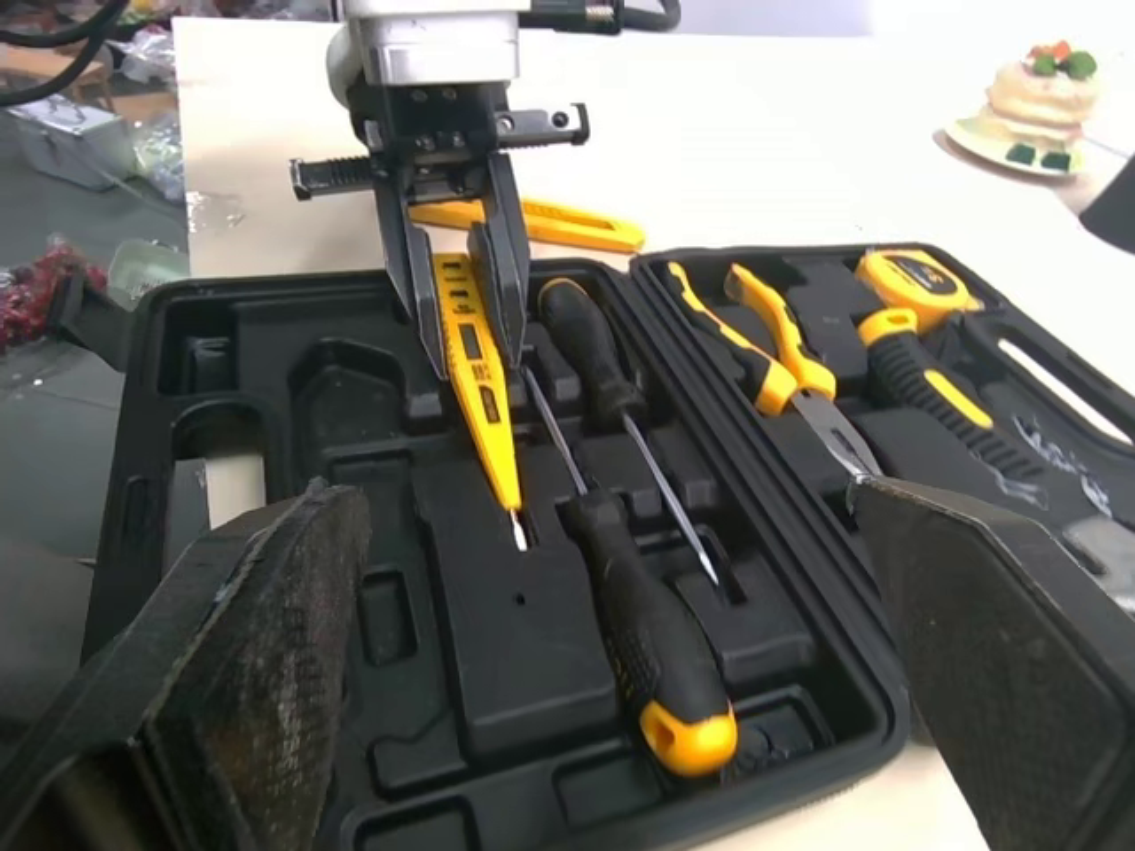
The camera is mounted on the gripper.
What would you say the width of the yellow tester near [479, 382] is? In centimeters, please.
1.6 cm
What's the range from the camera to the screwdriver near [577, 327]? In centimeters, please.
27.7 cm
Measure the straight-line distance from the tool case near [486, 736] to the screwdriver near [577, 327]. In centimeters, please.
16.1 cm
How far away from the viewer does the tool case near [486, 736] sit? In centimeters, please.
16.8 cm
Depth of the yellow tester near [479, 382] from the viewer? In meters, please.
0.243 m
